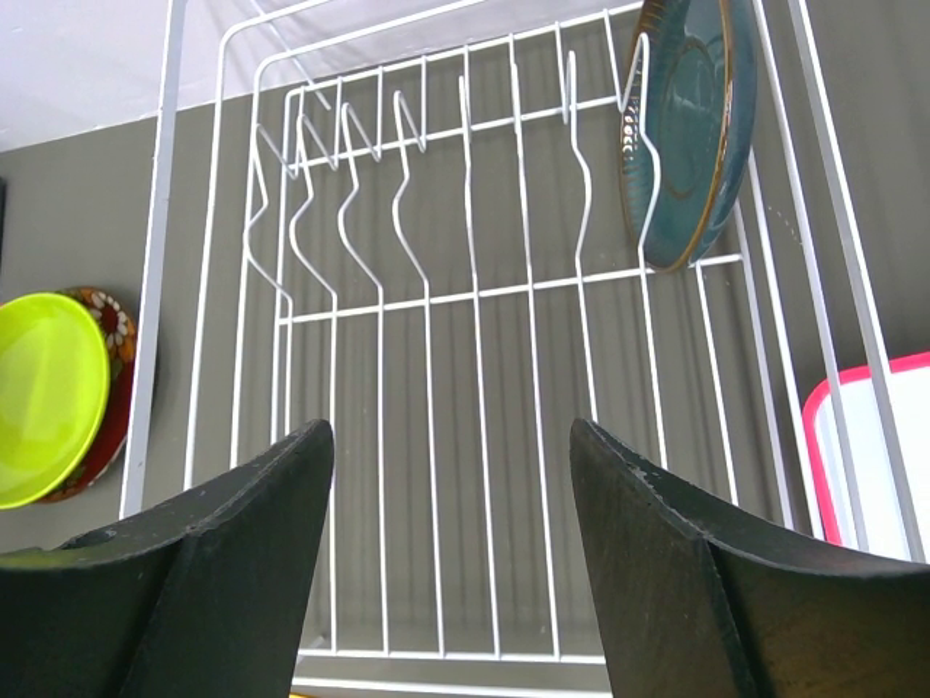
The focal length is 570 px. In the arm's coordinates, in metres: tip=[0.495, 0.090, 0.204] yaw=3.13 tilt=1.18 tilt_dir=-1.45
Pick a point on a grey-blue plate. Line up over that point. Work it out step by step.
Grey-blue plate: at (698, 131)
Going straight down, the gripper lands at: (549, 479)
Gap right in the picture ≈ 0.083 m
Gap up in the picture ≈ 0.143 m
Picture right, in the arm's axes = (cos(yaw), sin(yaw)) = (cos(3.13), sin(3.13)) = (-1.000, 0.012)
Picture up, in the arm's axes = (-sin(yaw), cos(yaw)) = (-0.012, -1.000)
Move = gap right × picture right + gap up × picture up = 0.083 × (-1.000, 0.012) + 0.143 × (-0.012, -1.000) = (-0.085, -0.142) m
New position = tip + move = (0.495, 0.090) + (-0.085, -0.142) = (0.410, -0.052) m
Length of the move = √((-0.085)² + (-0.142)²) = 0.165 m
Already lined up (within 0.02 m)? 0.165 ≥ 0.02, so no
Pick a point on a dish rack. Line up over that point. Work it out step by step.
Dish rack: at (475, 295)
Going straight down, the gripper lands at: (549, 479)
Gap right in the picture ≈ -0.040 m
Gap up in the picture ≈ 0.109 m
Picture right, in the arm's axes = (cos(yaw), sin(yaw)) = (cos(3.13), sin(3.13)) = (-1.000, 0.012)
Picture up, in the arm's axes = (-sin(yaw), cos(yaw)) = (-0.012, -1.000)
Move = gap right × picture right + gap up × picture up = -0.040 × (-1.000, 0.012) + 0.109 × (-0.012, -1.000) = (0.039, -0.109) m
New position = tip + move = (0.495, 0.090) + (0.039, -0.109) = (0.534, -0.019) m
Length of the move = √(0.039² + (-0.109)²) = 0.116 m
Already lined up (within 0.02 m)? 0.116 ≥ 0.02, so no
